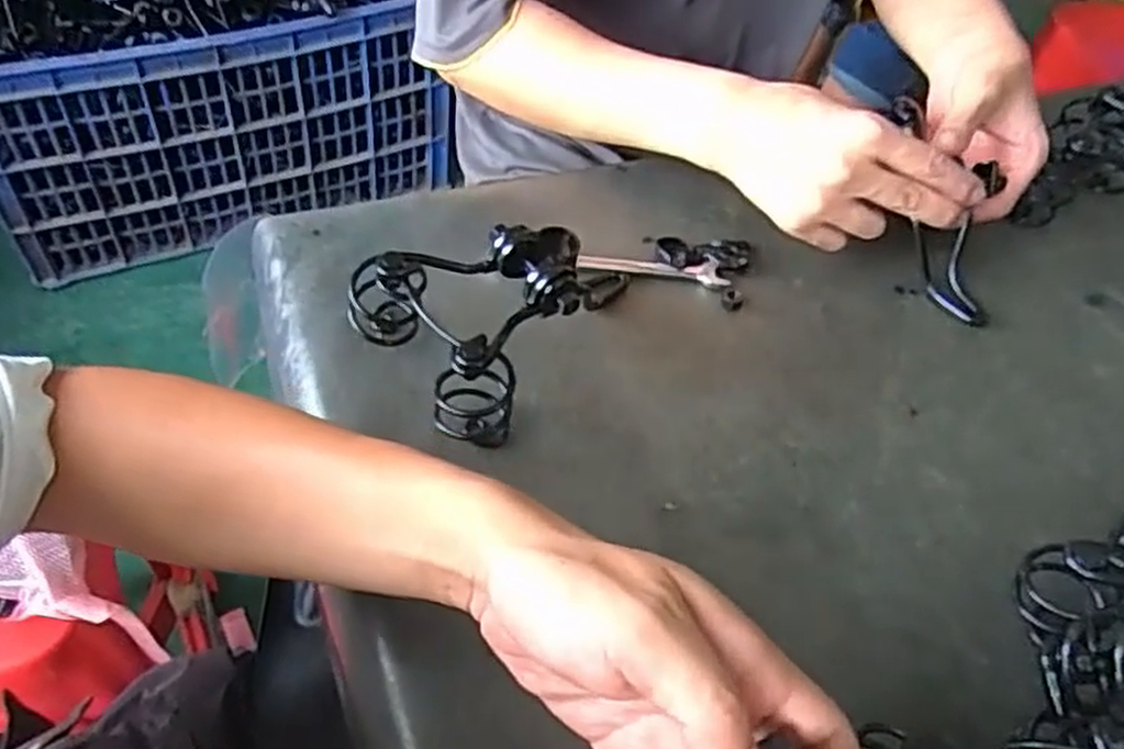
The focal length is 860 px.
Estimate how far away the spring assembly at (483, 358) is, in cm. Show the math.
Opposite edges: (578, 240), (433, 421)
Real size ≈ 13.7 cm
Size in pixels = √((578 - 433)² + (421 - 240)²) = 232 px
Distance = focal length × real size / size in pixels = 860 × 13.7 / 232 = 50.8 cm
